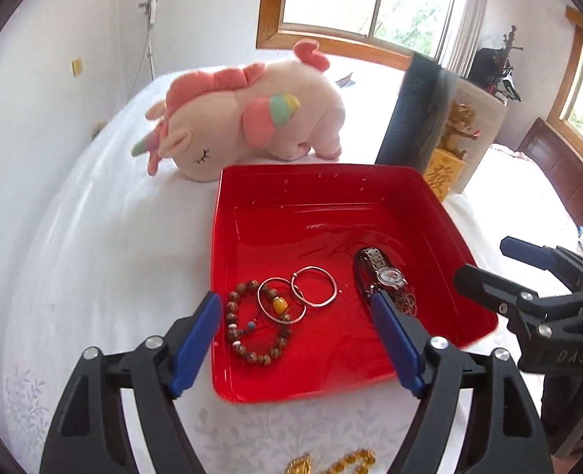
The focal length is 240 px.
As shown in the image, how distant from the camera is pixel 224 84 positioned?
0.804ft

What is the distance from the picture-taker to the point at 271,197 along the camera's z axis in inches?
11.75

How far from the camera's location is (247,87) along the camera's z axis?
265 millimetres

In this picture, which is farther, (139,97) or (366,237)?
(139,97)

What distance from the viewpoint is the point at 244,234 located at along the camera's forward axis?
0.915 feet

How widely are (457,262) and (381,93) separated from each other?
76.8cm

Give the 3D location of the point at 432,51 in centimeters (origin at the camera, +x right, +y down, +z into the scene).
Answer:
(124.4, -164.9, 138.1)

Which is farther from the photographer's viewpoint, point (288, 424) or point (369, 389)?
point (369, 389)

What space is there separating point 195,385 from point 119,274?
0.512ft

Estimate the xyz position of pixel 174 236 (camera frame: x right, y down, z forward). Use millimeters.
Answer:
(-142, 0, 269)

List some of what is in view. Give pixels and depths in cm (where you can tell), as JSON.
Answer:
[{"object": "yellow bead", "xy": [280, 304], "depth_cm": 22.0}, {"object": "amber bead strand", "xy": [346, 471]}, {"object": "silver bangle", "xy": [314, 287]}, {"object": "red tray", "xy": [335, 200], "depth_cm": 31.7}, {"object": "pink plush unicorn", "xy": [248, 109], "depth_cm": 25.9}, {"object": "brown wooden bead bracelet", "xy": [253, 325]}]

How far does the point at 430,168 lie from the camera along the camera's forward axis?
326 millimetres

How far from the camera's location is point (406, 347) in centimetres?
7.3

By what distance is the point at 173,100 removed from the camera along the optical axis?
22.9cm

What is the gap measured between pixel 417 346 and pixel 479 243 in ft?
1.160

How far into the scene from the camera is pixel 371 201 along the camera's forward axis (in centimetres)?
32.6

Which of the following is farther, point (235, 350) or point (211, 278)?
point (235, 350)

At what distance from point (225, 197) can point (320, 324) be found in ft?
0.557
